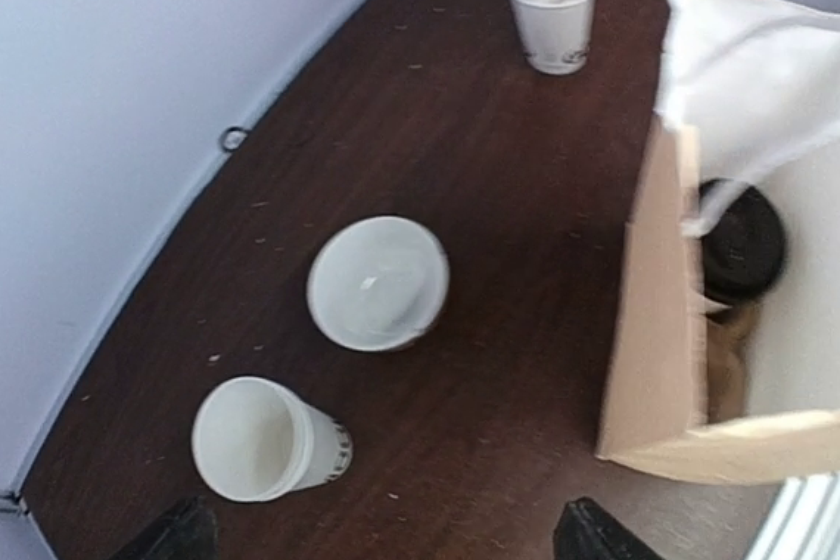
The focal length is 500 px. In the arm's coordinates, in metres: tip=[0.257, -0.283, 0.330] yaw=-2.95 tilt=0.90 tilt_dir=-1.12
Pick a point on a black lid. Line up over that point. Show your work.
Black lid: pixel (746, 246)
Where the gripper would land: (506, 494)
Gap right in the image ≈ 0.183 m
Gap up in the image ≈ 0.134 m
Image right, in the arm's axes = (cos(yaw), sin(yaw)) = (cos(-2.95), sin(-2.95)) = (-0.982, -0.190)
Image up, in the arm's axes = (-sin(yaw), cos(yaw)) = (0.190, -0.982)
Move = gap right × image right + gap up × image up = 0.183 × (-0.982, -0.190) + 0.134 × (0.190, -0.982) = (-0.154, -0.166) m
Target = tip + move = (0.257, -0.283) + (-0.154, -0.166) = (0.103, -0.449) m
Distance to move = √((-0.154)² + (-0.166)²) = 0.226 m
Already lined up (within 0.02 m)? 0.226 ≥ 0.02, so no
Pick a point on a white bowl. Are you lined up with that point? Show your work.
White bowl: pixel (379, 276)
Where the gripper would land: (506, 494)
Gap right in the image ≈ -0.101 m
Gap up in the image ≈ 0.197 m
Image right, in the arm's axes = (cos(yaw), sin(yaw)) = (cos(-2.95), sin(-2.95)) = (-0.982, -0.190)
Image up, in the arm's axes = (-sin(yaw), cos(yaw)) = (0.190, -0.982)
Move = gap right × image right + gap up × image up = -0.101 × (-0.982, -0.190) + 0.197 × (0.190, -0.982) = (0.137, -0.174) m
Target = tip + move = (0.257, -0.283) + (0.137, -0.174) = (0.394, -0.457) m
Distance to move = √(0.137² + (-0.174)²) = 0.221 m
Lined up (within 0.02 m)? 0.221 ≥ 0.02, so no
